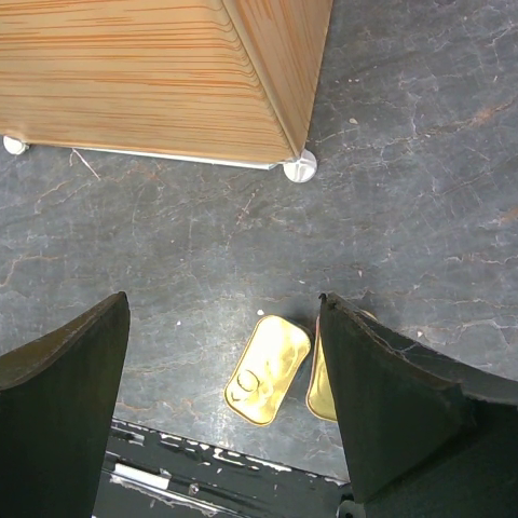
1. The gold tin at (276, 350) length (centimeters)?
10.0 centimeters.
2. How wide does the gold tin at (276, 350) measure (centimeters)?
5.2 centimeters.
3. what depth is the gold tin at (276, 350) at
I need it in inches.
15.6 inches.
